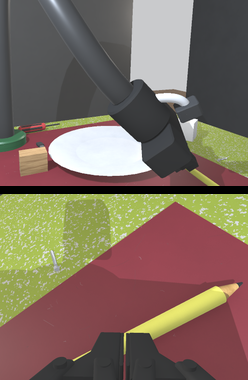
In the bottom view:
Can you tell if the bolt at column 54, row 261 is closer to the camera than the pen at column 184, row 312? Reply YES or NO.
NO

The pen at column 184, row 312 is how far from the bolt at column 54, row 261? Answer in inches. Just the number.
4.7

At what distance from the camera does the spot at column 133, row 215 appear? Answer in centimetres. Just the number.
17.1

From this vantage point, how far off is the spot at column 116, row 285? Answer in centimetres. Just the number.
13.8

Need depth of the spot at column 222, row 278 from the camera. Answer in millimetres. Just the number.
119

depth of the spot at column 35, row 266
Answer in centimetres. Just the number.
17.3

